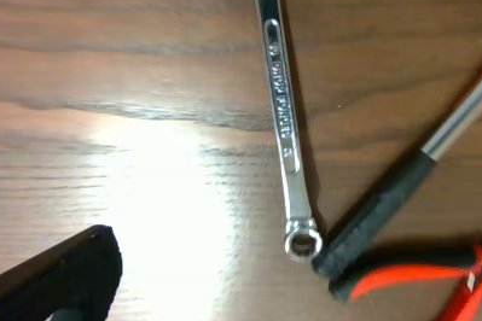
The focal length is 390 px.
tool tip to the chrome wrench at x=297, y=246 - 104 mm
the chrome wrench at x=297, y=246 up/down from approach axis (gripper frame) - 70 mm down
